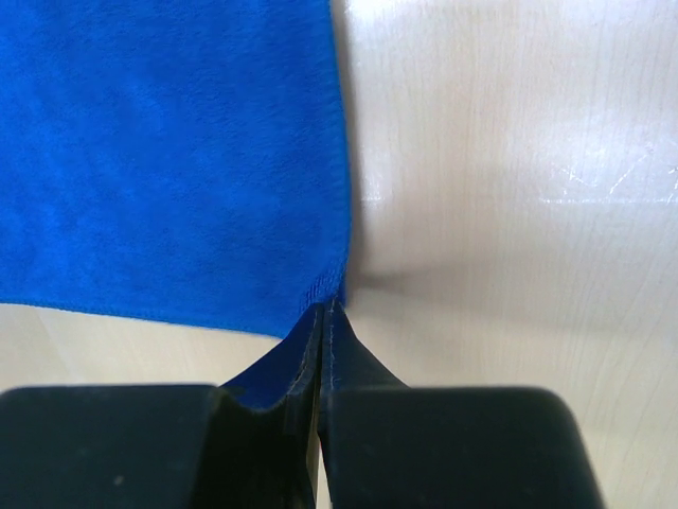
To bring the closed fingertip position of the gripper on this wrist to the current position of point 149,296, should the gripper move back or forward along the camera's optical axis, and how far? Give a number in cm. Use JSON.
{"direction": "forward", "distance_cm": 4.7}

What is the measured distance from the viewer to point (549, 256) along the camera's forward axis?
0.457 ft

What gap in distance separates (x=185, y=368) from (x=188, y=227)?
92 millimetres

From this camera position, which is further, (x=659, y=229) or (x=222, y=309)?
(x=222, y=309)

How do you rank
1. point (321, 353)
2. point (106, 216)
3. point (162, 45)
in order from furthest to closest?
point (106, 216)
point (162, 45)
point (321, 353)

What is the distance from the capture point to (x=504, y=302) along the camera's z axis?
152mm

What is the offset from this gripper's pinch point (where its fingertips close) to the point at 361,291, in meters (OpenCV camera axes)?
(0.013, -0.006, 0.019)

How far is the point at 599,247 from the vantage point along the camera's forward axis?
13.3 centimetres

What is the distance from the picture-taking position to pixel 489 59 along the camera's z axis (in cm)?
11.8

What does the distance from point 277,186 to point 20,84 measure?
11.4 centimetres

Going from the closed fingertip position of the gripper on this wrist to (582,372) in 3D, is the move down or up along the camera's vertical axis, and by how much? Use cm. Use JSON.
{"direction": "down", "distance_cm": 2.4}

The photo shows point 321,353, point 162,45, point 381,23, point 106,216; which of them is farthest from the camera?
point 106,216

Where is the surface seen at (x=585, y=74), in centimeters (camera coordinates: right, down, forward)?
(6.7, -5.0, 11.3)

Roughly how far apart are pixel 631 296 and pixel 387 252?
0.272 feet

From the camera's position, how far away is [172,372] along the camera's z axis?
230 mm

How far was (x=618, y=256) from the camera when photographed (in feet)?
0.436

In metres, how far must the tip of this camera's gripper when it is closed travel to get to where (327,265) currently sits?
0.019

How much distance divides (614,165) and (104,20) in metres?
0.174

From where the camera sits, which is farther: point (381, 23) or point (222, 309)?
point (222, 309)

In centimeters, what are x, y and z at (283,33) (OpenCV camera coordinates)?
(-1.8, -7.0, 13.0)

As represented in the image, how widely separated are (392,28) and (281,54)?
3.6 cm

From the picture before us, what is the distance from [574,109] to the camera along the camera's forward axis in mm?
118

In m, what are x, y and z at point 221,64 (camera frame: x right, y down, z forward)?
(-0.040, -0.065, 0.140)

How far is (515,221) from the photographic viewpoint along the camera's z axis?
0.451 ft

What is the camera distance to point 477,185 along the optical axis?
13.6cm

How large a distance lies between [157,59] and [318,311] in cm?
10.4
